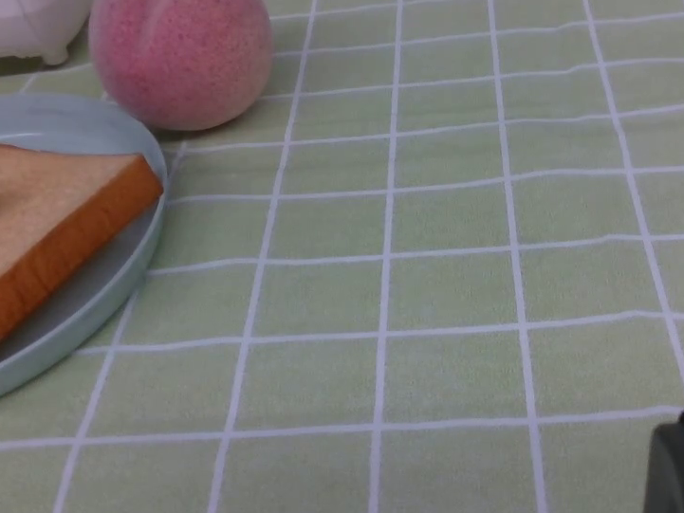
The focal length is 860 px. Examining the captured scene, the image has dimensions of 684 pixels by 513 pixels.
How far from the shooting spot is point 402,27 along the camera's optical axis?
45.0 cm

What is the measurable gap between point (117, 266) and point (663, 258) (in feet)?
0.669

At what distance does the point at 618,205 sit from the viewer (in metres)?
0.322

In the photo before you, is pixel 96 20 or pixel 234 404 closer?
pixel 234 404

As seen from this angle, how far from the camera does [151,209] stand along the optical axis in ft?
1.178

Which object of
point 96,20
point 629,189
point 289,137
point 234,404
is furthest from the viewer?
point 289,137

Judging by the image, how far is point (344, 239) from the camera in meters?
0.335

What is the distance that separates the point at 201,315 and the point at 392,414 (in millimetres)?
87

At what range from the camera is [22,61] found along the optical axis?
0.482 m

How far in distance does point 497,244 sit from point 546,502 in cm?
10.9

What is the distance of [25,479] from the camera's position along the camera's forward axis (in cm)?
27.5

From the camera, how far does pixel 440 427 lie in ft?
0.859

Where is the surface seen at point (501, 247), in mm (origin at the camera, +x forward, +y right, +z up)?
(316, 59, 4)

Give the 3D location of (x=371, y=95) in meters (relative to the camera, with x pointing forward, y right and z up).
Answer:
(0.408, 0.014, 0.076)

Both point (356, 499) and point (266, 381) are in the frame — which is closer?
point (356, 499)

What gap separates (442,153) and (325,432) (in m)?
0.147

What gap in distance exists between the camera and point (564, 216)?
0.323 metres

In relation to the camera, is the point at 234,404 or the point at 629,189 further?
the point at 629,189

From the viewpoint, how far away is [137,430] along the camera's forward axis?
0.925 ft

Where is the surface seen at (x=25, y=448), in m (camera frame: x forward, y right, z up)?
(0.285, -0.102, -0.062)

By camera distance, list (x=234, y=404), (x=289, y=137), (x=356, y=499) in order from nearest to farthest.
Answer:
1. (x=356, y=499)
2. (x=234, y=404)
3. (x=289, y=137)

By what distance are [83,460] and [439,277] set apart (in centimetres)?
13.4

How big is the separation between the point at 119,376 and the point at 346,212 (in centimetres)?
10.8
